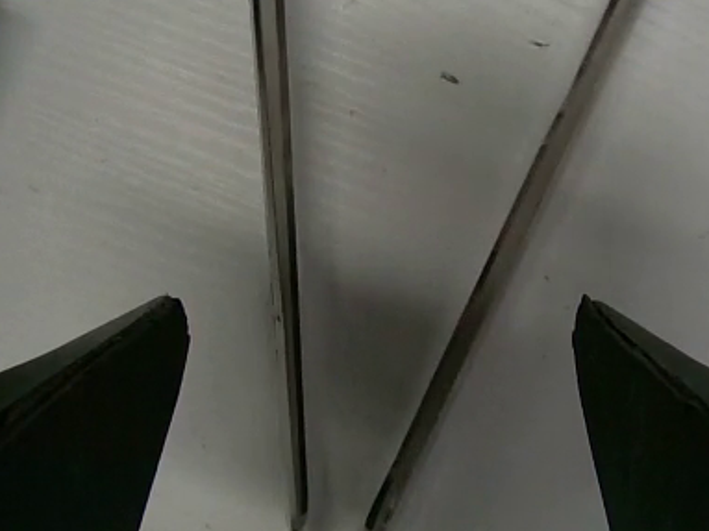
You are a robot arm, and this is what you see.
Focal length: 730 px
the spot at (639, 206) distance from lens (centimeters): 17.1
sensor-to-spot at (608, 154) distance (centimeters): 16.8
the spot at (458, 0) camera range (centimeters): 16.0
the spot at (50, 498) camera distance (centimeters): 9.9
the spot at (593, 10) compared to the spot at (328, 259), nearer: spot at (593, 10)
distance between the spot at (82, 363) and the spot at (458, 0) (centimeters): 11.0
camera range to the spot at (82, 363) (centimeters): 10.9
